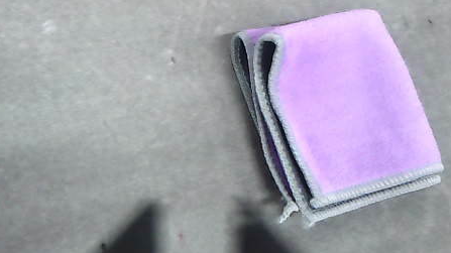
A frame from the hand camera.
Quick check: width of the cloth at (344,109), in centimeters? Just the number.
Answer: 11.1
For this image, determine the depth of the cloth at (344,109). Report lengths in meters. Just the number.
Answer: 0.294
